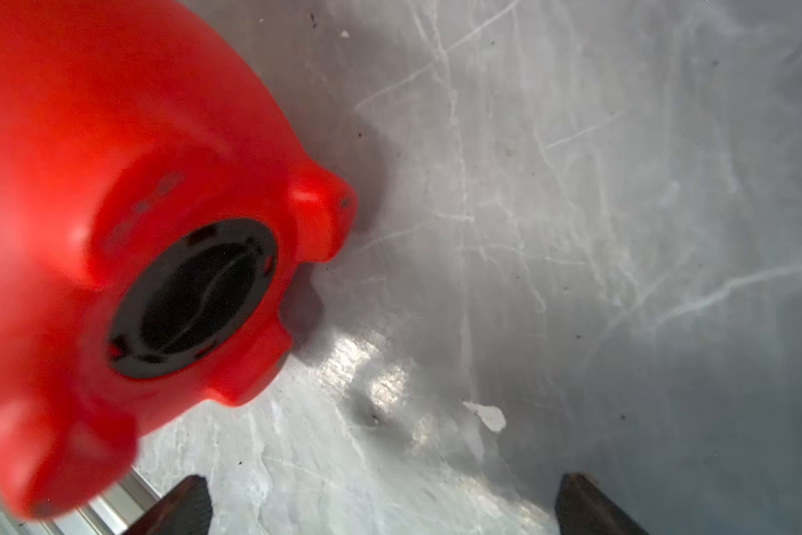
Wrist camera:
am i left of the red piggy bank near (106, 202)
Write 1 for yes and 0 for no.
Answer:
0
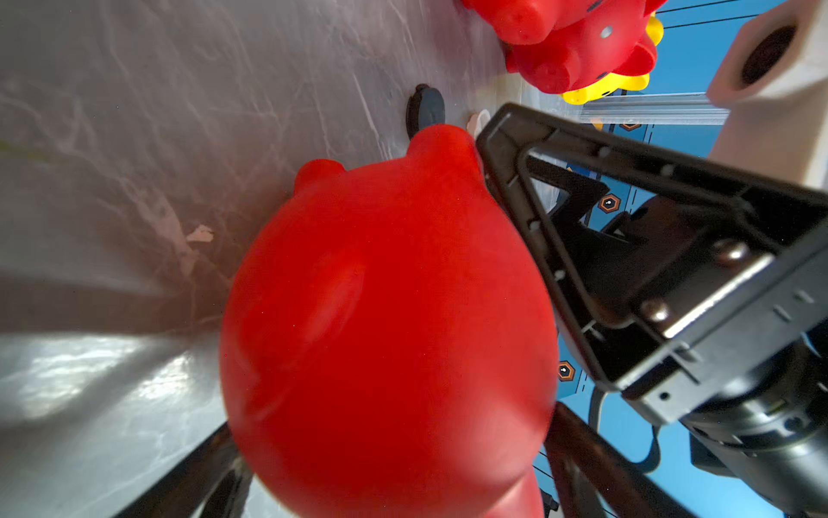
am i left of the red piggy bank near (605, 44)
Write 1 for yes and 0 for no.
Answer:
1
